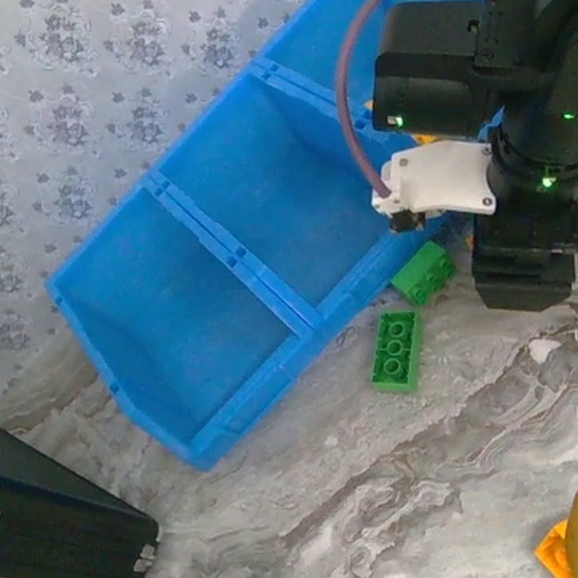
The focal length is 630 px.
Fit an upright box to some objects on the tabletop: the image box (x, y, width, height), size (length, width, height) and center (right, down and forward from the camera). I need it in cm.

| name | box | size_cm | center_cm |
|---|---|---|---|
| green toy brick | [373, 312, 49, 81] | [6.6, 3.5, 2.2] | [9.0, 5.3, 51.9] |

